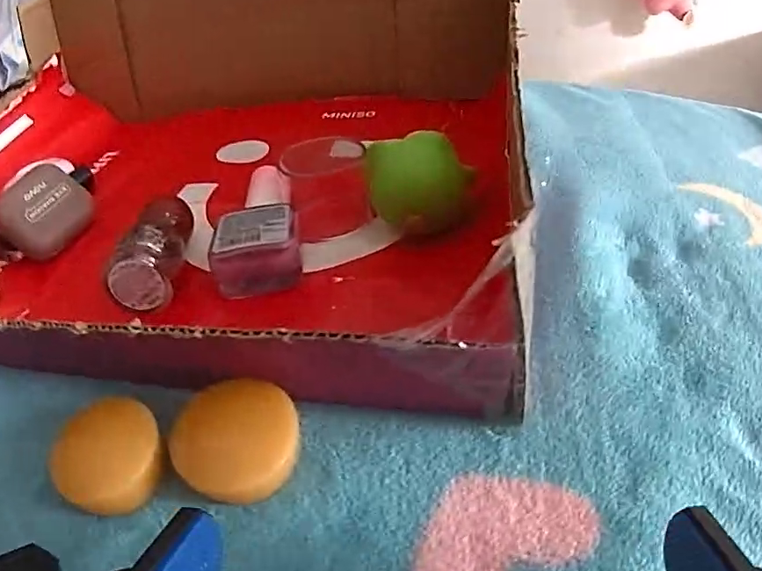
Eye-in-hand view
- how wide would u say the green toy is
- 5 cm
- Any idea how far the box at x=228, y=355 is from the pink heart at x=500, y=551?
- 9 cm
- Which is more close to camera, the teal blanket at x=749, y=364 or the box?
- The box
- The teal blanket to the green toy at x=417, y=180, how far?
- 14 cm
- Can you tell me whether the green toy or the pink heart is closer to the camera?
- The pink heart
